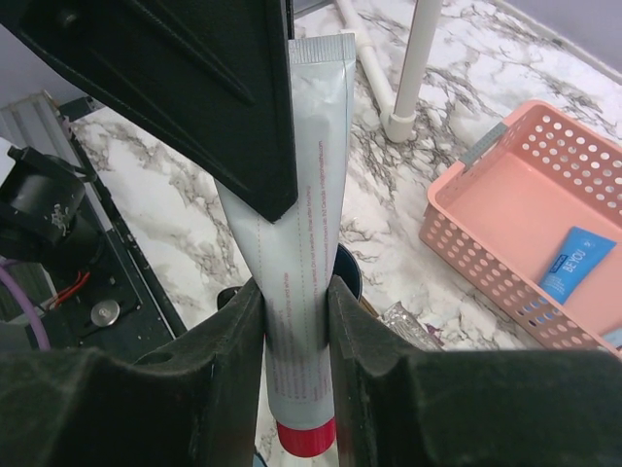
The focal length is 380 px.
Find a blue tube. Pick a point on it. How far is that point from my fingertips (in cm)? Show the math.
Where the fingertips would meet: at (299, 286), depth ≈ 14.9 cm
Blue tube: at (571, 263), depth ≈ 40.8 cm
Ahead = object depth - fingertip depth = 40.8 - 14.9 = 25.9 cm
Right of the fingertips ≈ 28.5 cm
Down from the fingertips ≈ 1.0 cm
Total distance = √(ahead² + right² + down²) = √(25.9² + 28.5² + 1.0²) = 38.5 cm
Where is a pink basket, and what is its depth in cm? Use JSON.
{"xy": [466, 243], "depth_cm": 37.6}
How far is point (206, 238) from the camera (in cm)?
45.2
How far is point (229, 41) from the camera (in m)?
0.09
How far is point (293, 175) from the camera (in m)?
0.11
